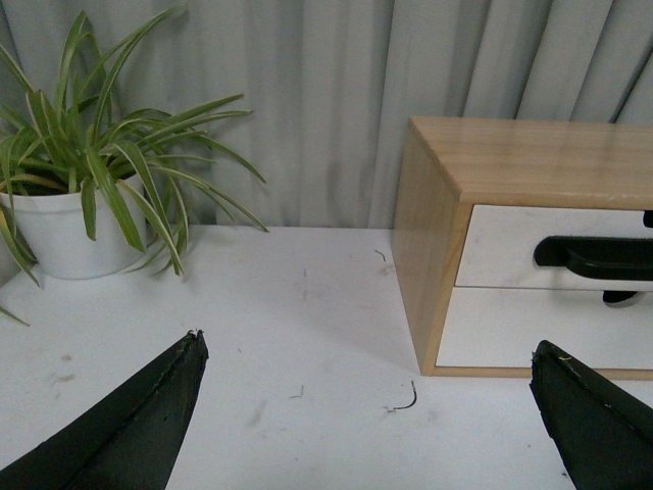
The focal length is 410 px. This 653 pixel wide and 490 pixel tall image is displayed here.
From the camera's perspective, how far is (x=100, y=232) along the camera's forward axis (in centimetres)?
52.3

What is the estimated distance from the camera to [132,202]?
1.660 ft

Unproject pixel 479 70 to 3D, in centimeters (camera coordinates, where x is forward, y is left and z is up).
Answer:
(54.6, -20.6, 24.3)

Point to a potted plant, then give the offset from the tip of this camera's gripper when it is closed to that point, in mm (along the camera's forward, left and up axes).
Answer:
(61, 230), offset (403, 340, 47)

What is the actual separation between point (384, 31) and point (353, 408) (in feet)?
1.54

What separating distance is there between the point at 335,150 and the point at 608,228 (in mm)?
394

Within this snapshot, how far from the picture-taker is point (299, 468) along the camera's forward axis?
34.5cm

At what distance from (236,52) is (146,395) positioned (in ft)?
1.89

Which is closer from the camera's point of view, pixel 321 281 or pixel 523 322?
pixel 523 322

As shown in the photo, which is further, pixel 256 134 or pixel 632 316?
pixel 256 134

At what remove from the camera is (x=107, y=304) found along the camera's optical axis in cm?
52.1

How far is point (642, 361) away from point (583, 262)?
18.7 centimetres

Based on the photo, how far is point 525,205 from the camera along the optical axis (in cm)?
32.3

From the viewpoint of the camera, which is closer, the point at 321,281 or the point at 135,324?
the point at 135,324

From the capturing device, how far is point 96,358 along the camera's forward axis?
44.4cm

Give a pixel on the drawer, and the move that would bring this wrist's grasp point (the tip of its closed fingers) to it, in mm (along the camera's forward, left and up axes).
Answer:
(500, 246), offset (240, -138, 25)

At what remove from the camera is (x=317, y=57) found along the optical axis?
1.805 feet

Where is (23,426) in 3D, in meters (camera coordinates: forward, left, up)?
(0.370, 0.277, -0.161)

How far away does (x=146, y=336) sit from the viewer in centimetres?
47.6
